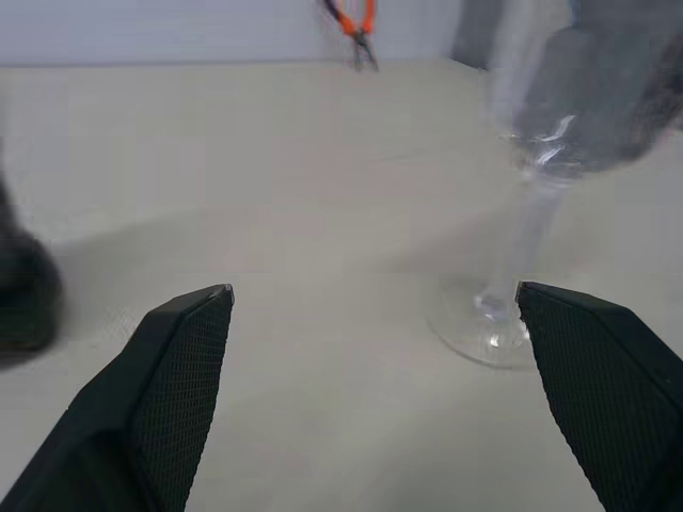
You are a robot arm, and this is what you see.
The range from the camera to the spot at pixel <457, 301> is 23 cm.
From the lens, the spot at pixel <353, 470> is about 15 cm away.
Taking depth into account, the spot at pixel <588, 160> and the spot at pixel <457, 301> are 10 cm apart.
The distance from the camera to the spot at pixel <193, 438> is 7 cm.
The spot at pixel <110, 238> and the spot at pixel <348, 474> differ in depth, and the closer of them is the spot at pixel <348, 474>.
